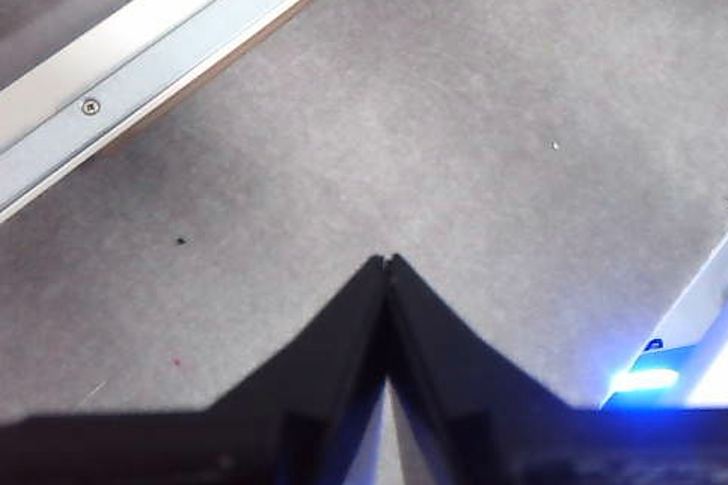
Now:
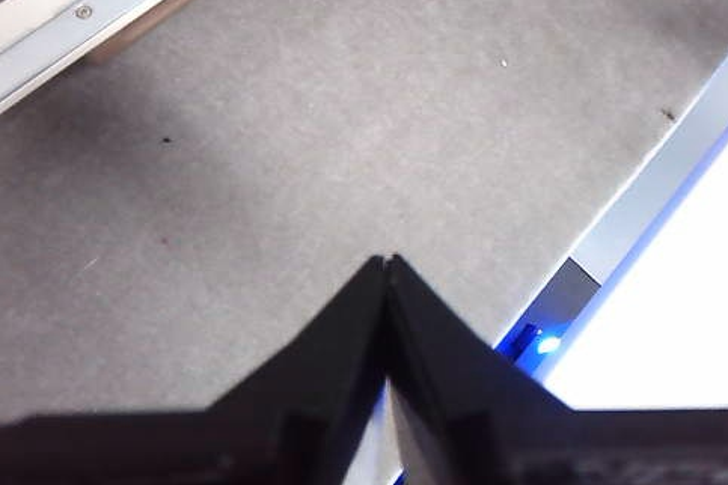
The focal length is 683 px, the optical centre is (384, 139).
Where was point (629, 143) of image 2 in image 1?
[693, 238]
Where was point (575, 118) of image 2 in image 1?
[634, 209]
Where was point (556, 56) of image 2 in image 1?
[613, 137]
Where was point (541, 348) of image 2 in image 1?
hidden
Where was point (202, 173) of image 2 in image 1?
[221, 280]
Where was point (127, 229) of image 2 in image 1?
[135, 349]
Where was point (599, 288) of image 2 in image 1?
hidden
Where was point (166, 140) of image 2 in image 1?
[180, 241]
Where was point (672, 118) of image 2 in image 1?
out of view
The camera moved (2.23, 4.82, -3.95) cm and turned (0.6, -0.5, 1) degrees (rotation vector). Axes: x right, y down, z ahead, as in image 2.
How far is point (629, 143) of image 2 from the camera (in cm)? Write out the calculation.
Match in image 1: (693, 238)
Lens distortion: small
With the camera's turn undone = (693, 238) rotated by (-0.6, 0.5, -1) degrees = (702, 240)
Shift in y = 240 - 143 = 97 px
Pixels from centre = 240 - 139 = 101 px
Depth = (focal length * move down - pixels from centre * move ahead) / shift = (683 * 4.82 - 101 * (-3.95)) / 97 = (3292.06 - (-398.95)) / 97 = 3691.01 / 97 = 38.1 cm
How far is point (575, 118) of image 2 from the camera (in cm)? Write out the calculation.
Match in image 1: (634, 209)
Lens distortion: small
With the camera's turn undone = (634, 209) rotated by (-0.6, 0.5, -1) degrees = (642, 212)
Shift in y = 212 - 118 = 94 px
Pixels from centre = 212 - 139 = 73 px
Depth = (focal length * move down - pixels from centre * move ahead) / shift = (683 * 4.82 - 73 * (-3.95)) / 94 = (3292.06 - (-288.35)) / 94 = 3580.41 / 94 = 38.1 cm
